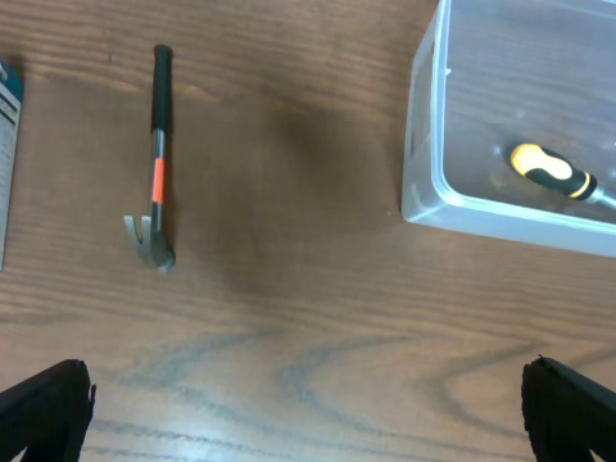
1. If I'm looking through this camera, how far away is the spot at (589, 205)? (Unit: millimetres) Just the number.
370
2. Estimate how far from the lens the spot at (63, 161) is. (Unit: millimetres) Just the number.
322
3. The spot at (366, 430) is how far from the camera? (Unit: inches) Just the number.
12.1
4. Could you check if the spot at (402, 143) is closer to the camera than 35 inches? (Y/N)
Y
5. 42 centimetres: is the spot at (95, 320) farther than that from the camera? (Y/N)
N
